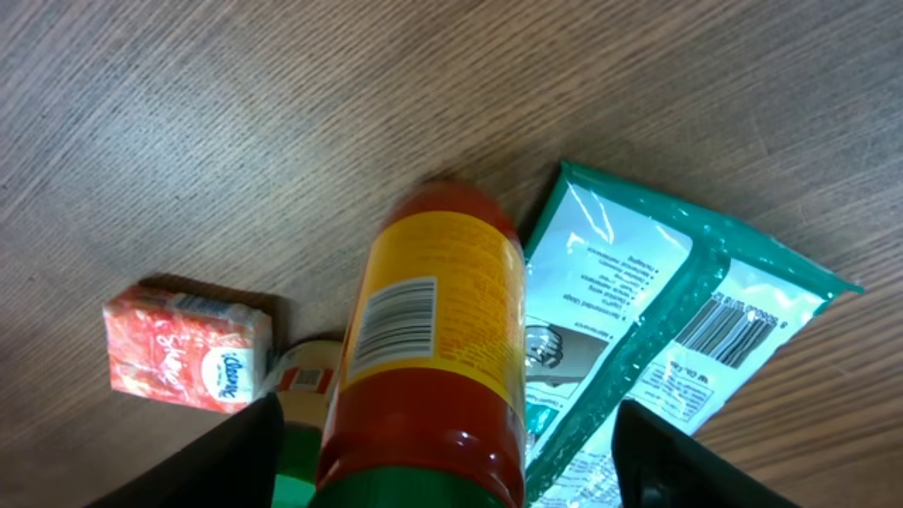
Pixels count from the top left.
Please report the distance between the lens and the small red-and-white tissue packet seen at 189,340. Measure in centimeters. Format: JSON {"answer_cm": 21.8}
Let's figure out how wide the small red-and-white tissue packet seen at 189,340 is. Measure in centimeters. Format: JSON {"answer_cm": 7.6}
